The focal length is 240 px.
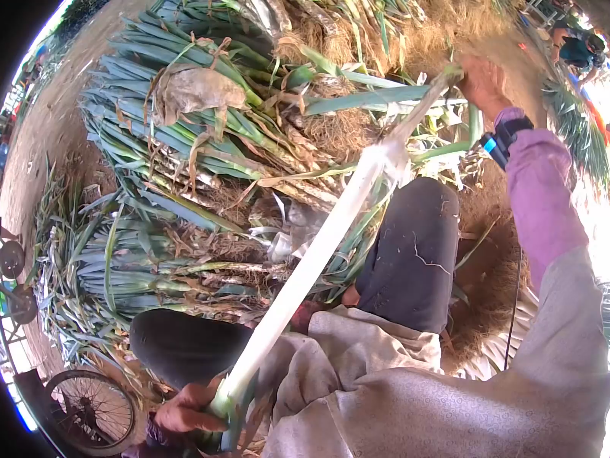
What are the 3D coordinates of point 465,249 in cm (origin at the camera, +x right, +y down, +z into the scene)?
(56.0, 6.8, 68.2)

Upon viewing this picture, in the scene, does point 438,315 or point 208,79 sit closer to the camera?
point 438,315

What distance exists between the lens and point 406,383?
0.204 m

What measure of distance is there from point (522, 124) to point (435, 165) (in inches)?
15.94

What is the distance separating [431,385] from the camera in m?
0.174

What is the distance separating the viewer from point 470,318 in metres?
0.635

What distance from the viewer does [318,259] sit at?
0.759 feet

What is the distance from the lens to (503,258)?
0.647 m

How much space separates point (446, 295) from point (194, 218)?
703 millimetres

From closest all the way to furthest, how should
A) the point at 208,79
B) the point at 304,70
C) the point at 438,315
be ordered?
the point at 438,315 < the point at 208,79 < the point at 304,70

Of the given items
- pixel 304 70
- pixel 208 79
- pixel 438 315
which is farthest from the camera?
pixel 304 70

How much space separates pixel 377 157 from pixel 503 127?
20.8 cm

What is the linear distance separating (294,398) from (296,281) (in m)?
0.208

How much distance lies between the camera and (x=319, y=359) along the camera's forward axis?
32.6 centimetres

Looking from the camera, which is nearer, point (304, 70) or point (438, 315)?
point (438, 315)

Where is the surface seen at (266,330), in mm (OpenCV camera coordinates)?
(-42, 103, 223)

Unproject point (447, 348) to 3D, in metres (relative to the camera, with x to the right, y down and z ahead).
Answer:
(0.499, 0.431, 0.646)

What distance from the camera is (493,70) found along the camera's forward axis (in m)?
0.209

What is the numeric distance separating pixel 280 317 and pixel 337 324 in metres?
0.191

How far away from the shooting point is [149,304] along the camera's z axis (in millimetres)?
626

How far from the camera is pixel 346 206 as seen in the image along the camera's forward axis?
23.0cm

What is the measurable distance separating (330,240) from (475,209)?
776 millimetres
